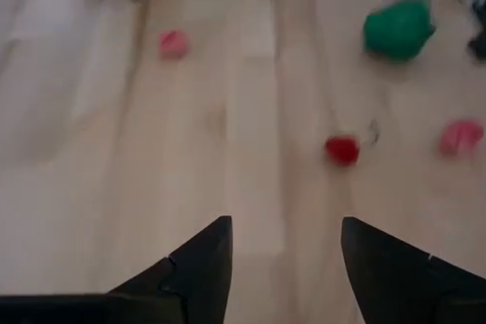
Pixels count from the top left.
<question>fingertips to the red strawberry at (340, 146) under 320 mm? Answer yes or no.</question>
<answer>Yes</answer>
